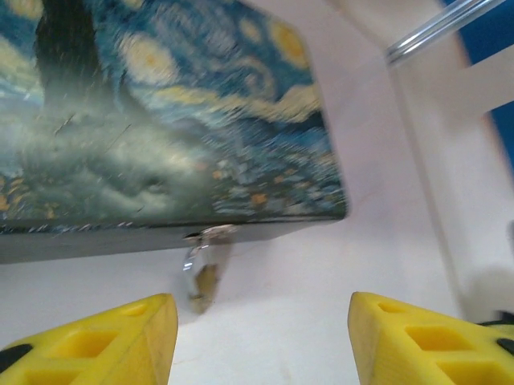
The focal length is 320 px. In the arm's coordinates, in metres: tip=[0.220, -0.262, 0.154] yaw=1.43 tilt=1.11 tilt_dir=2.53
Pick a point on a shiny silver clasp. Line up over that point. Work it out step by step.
Shiny silver clasp: at (202, 272)
Spot straight below the gripper: (174, 319)
Gap right in the picture ≈ 0.049 m
Gap up in the picture ≈ 0.036 m
Picture right, in the arm's axes = (cos(yaw), sin(yaw)) = (cos(1.43), sin(1.43)) = (0.140, 0.990)
Picture up, in the arm's axes = (-sin(yaw), cos(yaw)) = (-0.990, 0.140)
Move = gap right × picture right + gap up × picture up = 0.049 × (0.140, 0.990) + 0.036 × (-0.990, 0.140) = (-0.029, 0.054) m
Target = tip + move = (0.220, -0.262) + (-0.029, 0.054) = (0.191, -0.208) m
Distance to move = √((-0.029)² + 0.054²) = 0.061 m
Already lined up (within 0.02 m)? 0.061 ≥ 0.02, so no
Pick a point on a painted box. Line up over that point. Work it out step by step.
Painted box: at (166, 115)
Spot straight below the gripper: (174, 319)
Gap right in the picture ≈ -0.017 m
Gap up in the picture ≈ 0.097 m
Picture right, in the arm's axes = (cos(yaw), sin(yaw)) = (cos(1.43), sin(1.43)) = (0.140, 0.990)
Picture up, in the arm's axes = (-sin(yaw), cos(yaw)) = (-0.990, 0.140)
Move = gap right × picture right + gap up × picture up = -0.017 × (0.140, 0.990) + 0.097 × (-0.990, 0.140) = (-0.098, -0.003) m
Target = tip + move = (0.220, -0.262) + (-0.098, -0.003) = (0.122, -0.265) m
Distance to move = √((-0.098)² + (-0.003)²) = 0.098 m
Already lined up (within 0.02 m)? 0.098 ≥ 0.02, so no
